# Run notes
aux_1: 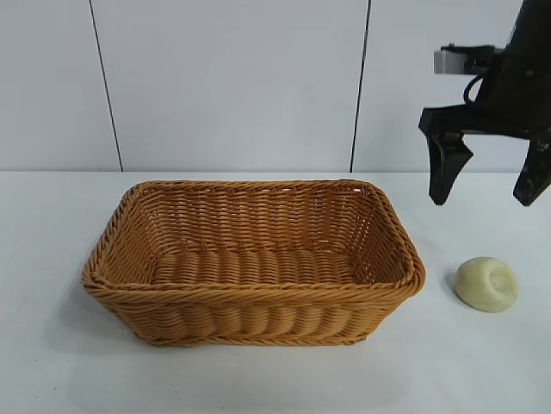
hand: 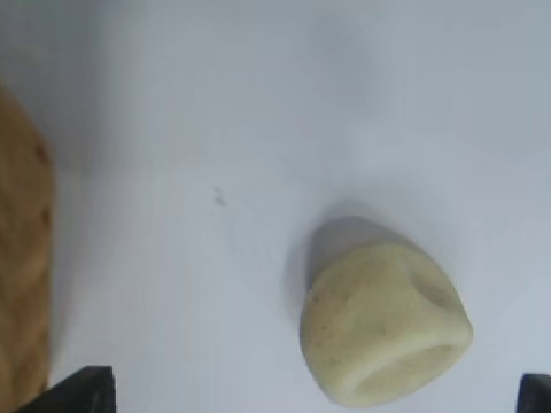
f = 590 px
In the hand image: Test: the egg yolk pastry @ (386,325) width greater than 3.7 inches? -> Nope.
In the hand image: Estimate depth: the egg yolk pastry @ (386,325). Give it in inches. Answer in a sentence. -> The distance between the lens and the egg yolk pastry @ (386,325) is 7.8 inches.
